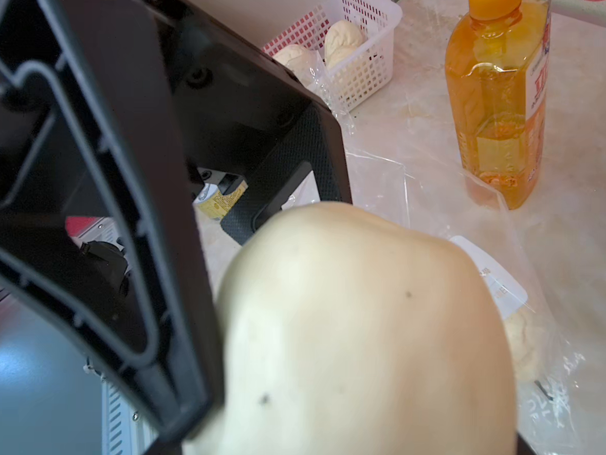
**Find the gripper displacement, left-right and up-down in the camera view, that aligns it with the orange soap bottle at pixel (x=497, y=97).**
right 12.8 cm, up 3.1 cm

**If the end effector travels 10 cm straight along where it's pointed, does it stop short of the orange soap bottle?**
yes

